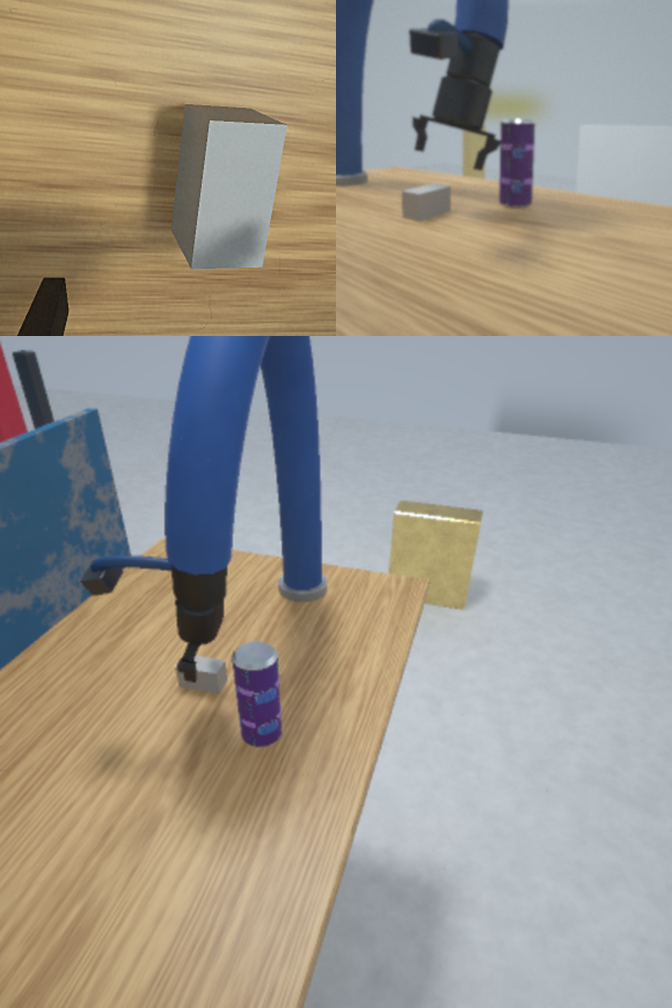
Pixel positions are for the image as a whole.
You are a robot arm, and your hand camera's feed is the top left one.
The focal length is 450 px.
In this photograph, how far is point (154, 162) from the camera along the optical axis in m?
0.205

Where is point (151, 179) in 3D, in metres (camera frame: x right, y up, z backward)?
(-0.008, -0.005, -0.207)

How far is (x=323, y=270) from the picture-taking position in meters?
0.245

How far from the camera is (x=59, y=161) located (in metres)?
0.195

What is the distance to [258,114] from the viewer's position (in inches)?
7.57

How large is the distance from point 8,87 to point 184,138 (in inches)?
3.01

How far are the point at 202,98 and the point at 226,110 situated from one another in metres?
0.014

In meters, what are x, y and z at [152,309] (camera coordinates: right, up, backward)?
(-0.008, -0.072, -0.228)

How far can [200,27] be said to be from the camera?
0.626 ft

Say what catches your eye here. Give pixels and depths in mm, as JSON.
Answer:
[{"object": "block", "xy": [226, 186], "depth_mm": 175}]

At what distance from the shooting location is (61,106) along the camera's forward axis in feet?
0.617

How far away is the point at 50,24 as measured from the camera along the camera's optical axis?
0.178 meters

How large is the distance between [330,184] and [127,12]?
0.132m

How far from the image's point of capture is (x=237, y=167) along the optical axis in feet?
0.569

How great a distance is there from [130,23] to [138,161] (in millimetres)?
60
